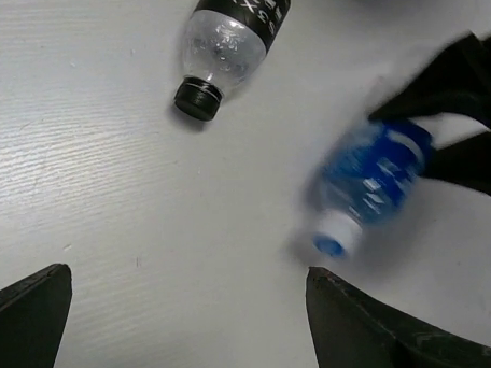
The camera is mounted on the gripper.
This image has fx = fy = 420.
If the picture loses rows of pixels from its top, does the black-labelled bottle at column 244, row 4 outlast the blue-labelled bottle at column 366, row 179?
No
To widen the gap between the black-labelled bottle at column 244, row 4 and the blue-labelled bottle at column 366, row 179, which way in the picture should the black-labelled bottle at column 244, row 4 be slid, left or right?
Left
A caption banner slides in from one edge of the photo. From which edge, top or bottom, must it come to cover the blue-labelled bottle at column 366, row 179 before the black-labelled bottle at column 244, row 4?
Bottom
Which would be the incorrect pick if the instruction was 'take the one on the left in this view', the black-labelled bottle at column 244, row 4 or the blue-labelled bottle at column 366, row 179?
The blue-labelled bottle
